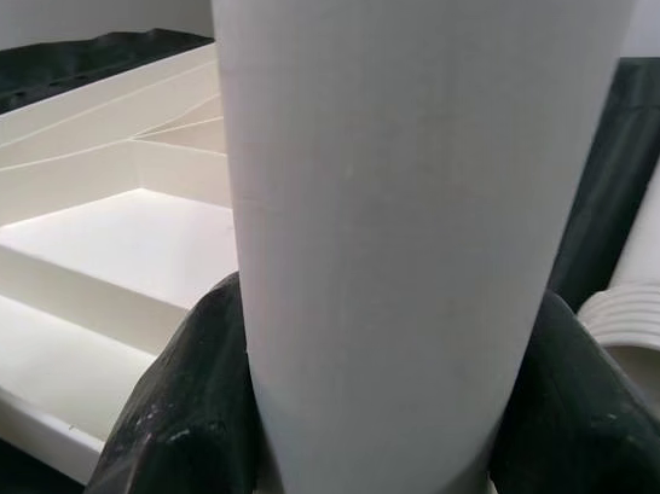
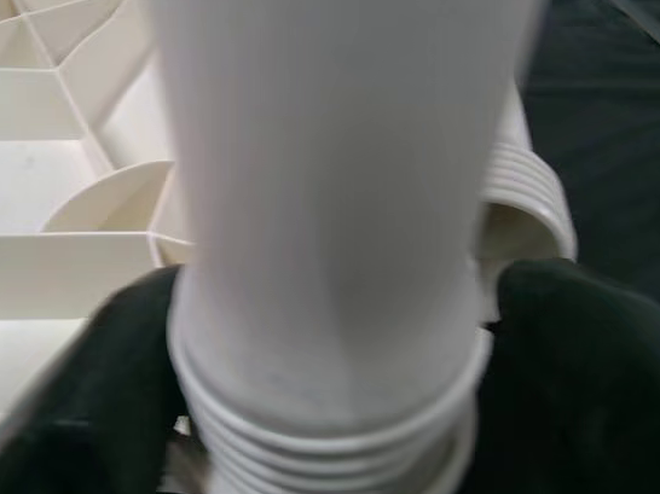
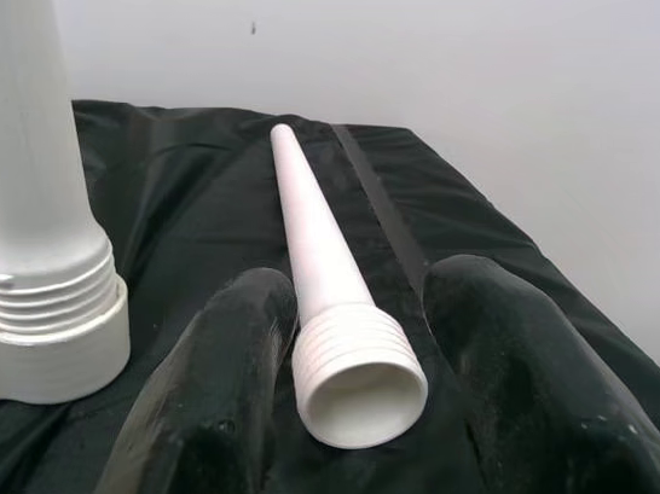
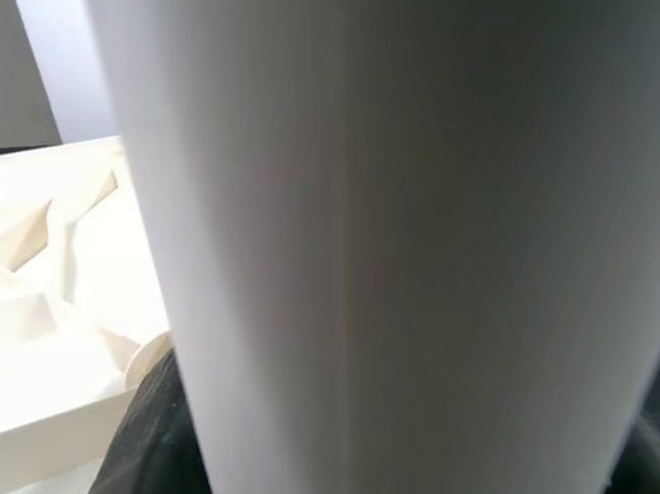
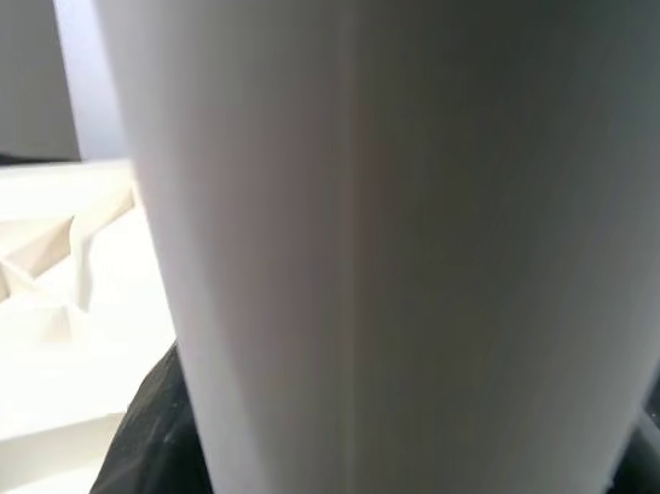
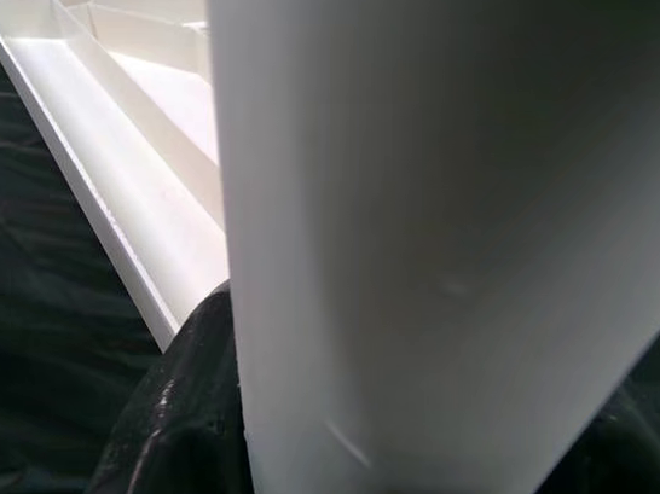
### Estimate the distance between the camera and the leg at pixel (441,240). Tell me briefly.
Around 53 mm.

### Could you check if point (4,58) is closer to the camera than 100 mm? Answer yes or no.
no

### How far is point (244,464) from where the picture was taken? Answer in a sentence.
I'd estimate 62 mm.

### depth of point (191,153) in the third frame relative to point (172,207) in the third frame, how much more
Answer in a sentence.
Point (191,153) in the third frame is 65 mm farther back.

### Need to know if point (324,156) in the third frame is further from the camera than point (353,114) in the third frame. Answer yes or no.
no

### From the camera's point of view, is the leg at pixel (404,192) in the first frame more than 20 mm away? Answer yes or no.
yes

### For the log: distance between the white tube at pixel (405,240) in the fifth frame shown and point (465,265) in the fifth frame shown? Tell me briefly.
Best guess: 6 mm.

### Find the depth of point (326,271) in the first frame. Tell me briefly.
About 52 mm from the camera.

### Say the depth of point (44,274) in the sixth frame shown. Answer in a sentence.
That's 175 mm.

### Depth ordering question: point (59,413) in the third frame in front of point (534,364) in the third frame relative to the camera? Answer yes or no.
no

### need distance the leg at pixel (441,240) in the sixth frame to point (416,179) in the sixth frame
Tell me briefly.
Around 7 mm.

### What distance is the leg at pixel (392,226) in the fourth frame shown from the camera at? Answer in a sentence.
I'd say 45 mm.

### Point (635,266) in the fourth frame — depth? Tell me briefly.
Roughly 53 mm from the viewpoint.

